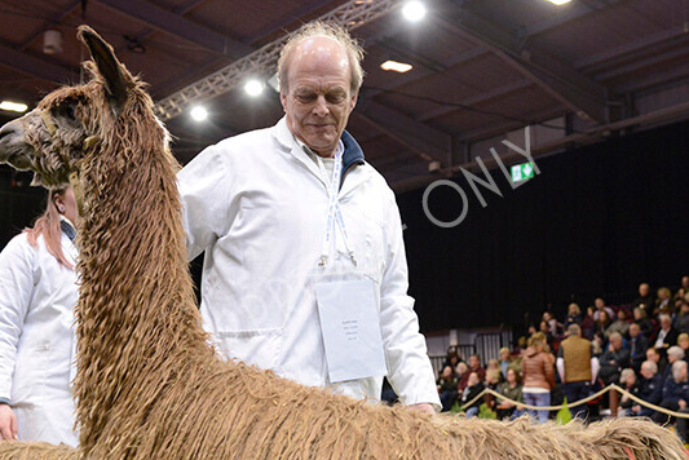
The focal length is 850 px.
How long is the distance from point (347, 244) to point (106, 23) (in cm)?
1616

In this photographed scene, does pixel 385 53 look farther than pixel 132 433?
Yes

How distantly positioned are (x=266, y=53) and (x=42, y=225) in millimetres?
12629

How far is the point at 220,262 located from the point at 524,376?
12381mm

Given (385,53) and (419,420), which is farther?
(385,53)

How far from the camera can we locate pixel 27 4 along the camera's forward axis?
1670cm

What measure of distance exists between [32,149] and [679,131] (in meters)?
16.9

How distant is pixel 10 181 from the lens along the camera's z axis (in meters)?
23.4

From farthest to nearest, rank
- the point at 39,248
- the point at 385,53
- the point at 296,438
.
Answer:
1. the point at 385,53
2. the point at 39,248
3. the point at 296,438

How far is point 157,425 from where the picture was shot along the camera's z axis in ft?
5.53

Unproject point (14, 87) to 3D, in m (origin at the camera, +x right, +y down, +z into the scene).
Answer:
(-7.95, -3.45, 20.99)

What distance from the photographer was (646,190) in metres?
17.5

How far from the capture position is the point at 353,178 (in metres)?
2.33

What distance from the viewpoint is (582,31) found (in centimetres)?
1618

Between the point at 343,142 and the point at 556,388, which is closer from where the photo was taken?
the point at 343,142

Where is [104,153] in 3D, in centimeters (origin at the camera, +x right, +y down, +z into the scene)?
(-52, -17, 185)

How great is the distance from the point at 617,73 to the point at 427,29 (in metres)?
4.57

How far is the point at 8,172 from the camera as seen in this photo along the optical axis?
23.4m

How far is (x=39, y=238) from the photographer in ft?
11.2

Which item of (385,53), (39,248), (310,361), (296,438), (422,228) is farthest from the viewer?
(422,228)

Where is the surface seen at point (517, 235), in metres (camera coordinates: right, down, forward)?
(4.18, 0.14, 20.19)

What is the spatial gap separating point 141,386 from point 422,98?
18243 mm

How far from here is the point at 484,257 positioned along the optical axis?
21085 mm
